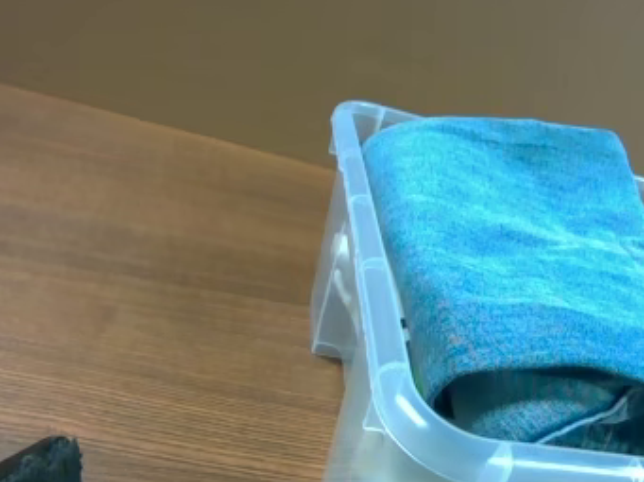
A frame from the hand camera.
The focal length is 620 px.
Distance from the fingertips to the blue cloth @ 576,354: 13.3 centimetres.
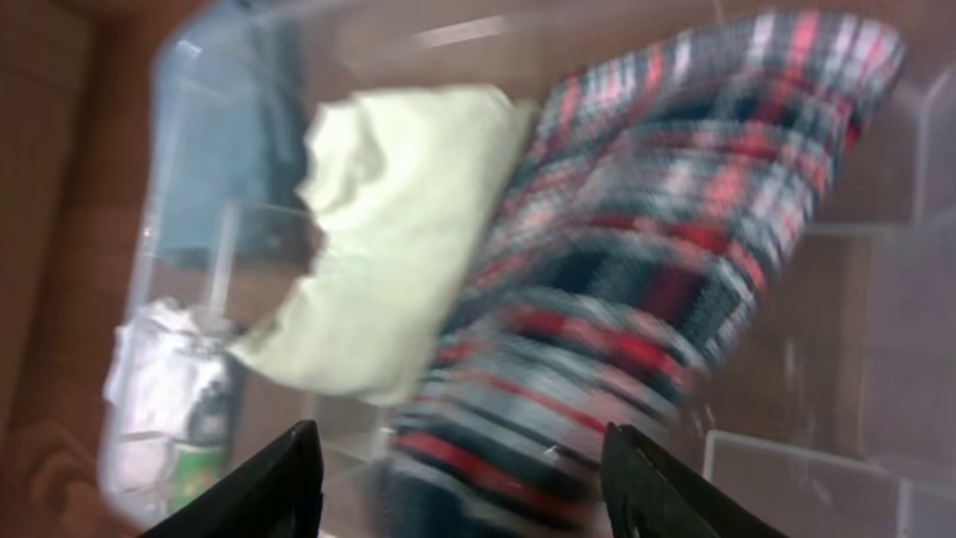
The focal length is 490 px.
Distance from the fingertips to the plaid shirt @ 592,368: 6.1 centimetres.
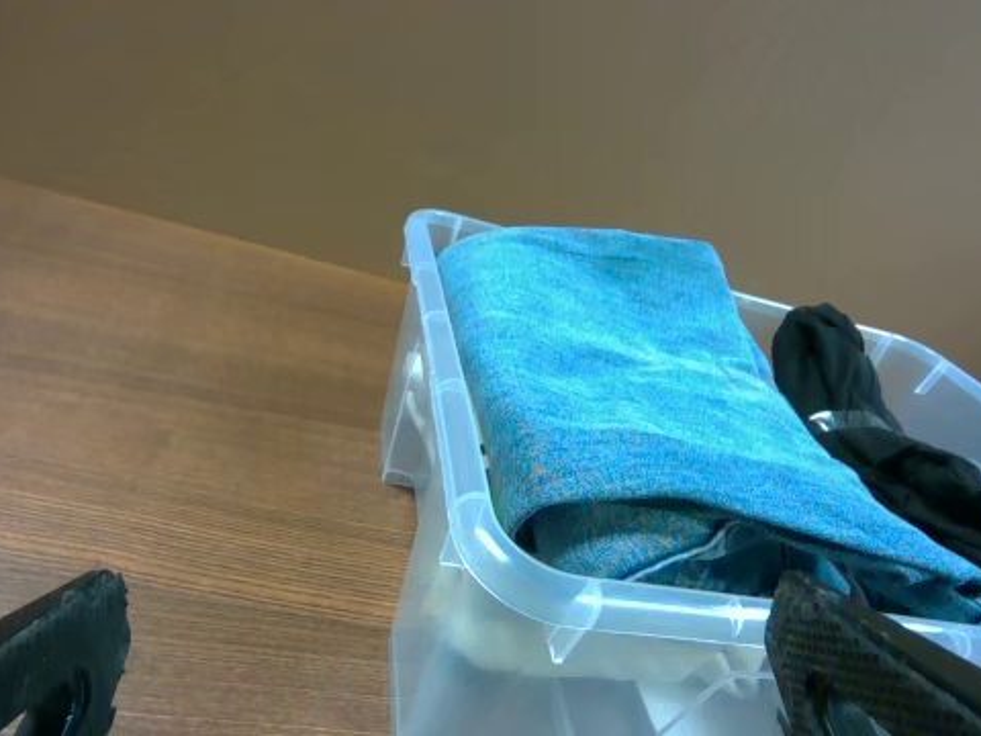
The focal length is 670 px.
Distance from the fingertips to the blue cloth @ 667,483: 13.5 centimetres.
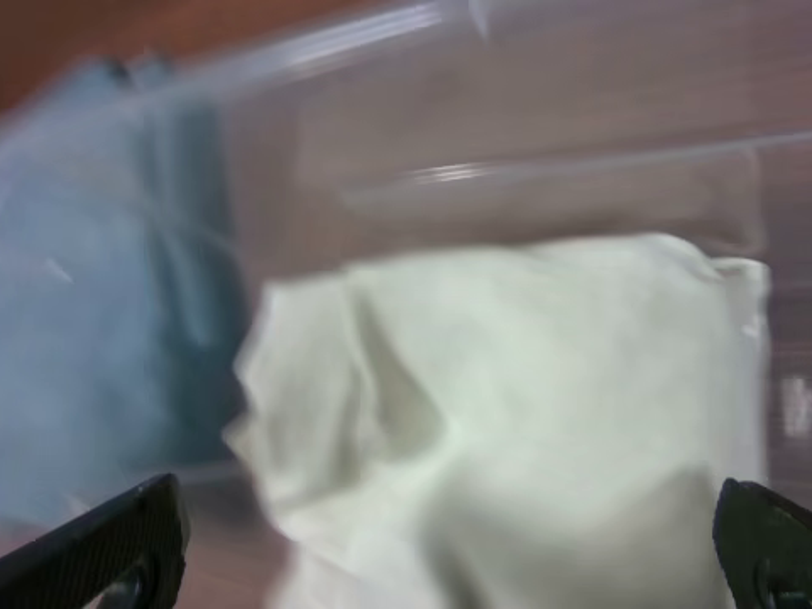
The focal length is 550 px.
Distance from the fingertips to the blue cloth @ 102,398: 22.6 centimetres.
